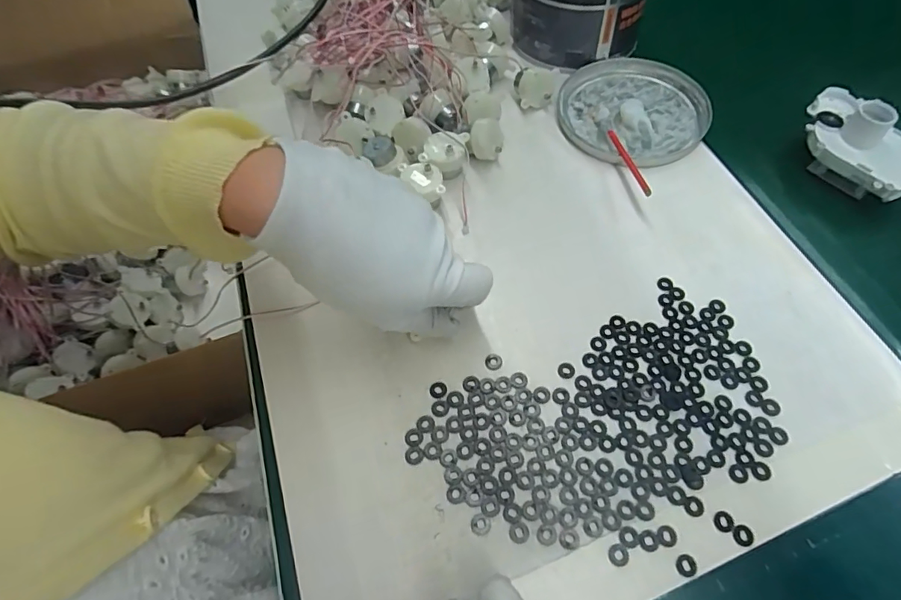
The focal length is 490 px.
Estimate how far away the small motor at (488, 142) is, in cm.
40.4
